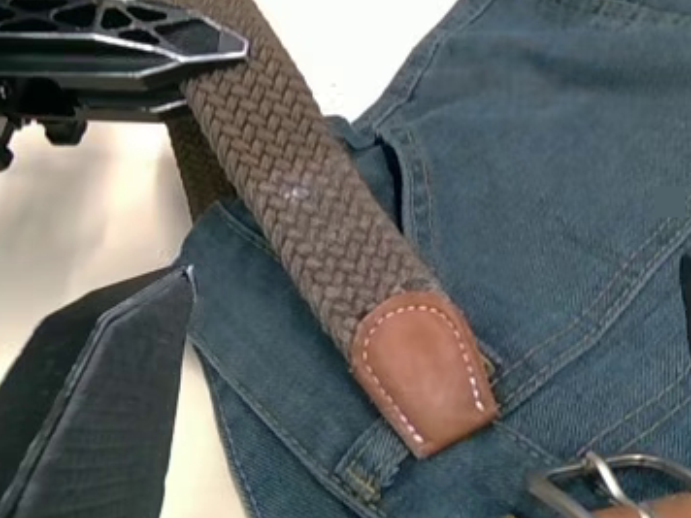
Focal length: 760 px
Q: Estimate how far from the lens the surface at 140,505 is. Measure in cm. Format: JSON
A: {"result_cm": 8.7}
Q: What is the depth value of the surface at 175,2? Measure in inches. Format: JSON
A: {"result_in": 9.8}
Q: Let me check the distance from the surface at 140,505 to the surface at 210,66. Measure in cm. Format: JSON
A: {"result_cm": 16.1}
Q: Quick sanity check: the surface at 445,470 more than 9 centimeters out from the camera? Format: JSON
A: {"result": true}
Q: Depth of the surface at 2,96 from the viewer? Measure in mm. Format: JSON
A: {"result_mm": 241}
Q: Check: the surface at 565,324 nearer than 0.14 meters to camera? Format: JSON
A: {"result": false}
